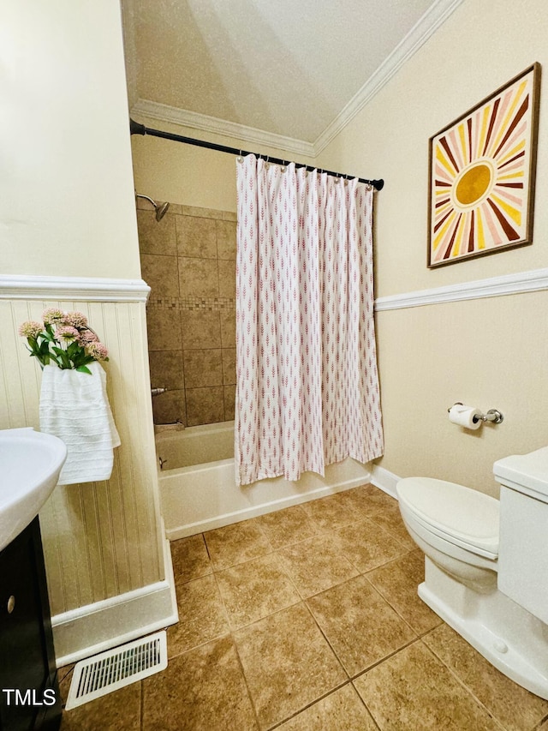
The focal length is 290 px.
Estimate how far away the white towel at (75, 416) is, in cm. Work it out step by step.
Endpoints: (53, 365), (79, 484)
Actual size ~ 34.2 cm
Size in the image = sqrt((79 - 53)**2 + (484 - 365)**2) = 122 px
Depth = focal length * actual size / size in the image = 290 * 34.2 / 122 = 81.3 cm
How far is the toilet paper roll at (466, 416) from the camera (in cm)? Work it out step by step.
Endpoints: (448, 410), (481, 422)
Actual size ~ 16.0 cm
Size in the image = sqrt((481 - 448)**2 + (422 - 410)**2) = 35 px
Depth = focal length * actual size / size in the image = 290 * 16.0 / 35 = 132.6 cm
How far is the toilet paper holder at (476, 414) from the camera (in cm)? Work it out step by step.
Endpoints: (447, 412), (502, 415)
Actual size ~ 24.3 cm
Size in the image = sqrt((502 - 447)**2 + (415 - 412)**2) = 55 px
Depth = focal length * actual size / size in the image = 290 * 24.3 / 55 = 128.1 cm
